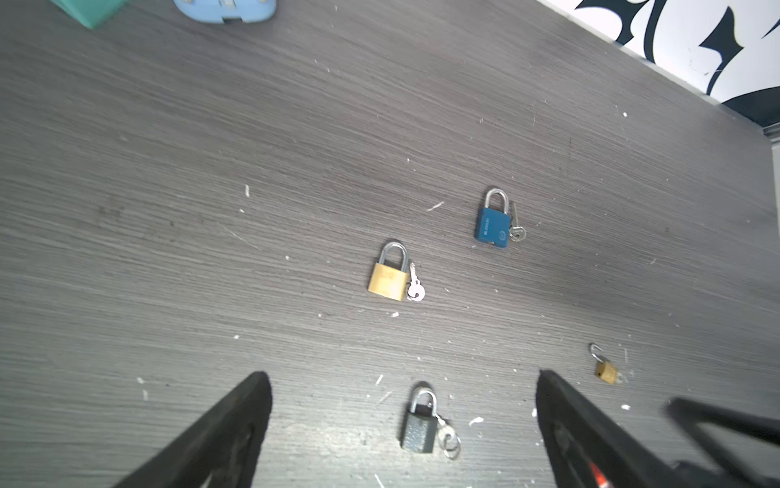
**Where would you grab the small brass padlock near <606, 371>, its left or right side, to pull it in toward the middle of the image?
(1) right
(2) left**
2

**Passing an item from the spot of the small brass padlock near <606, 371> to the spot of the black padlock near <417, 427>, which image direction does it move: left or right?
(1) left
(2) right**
1

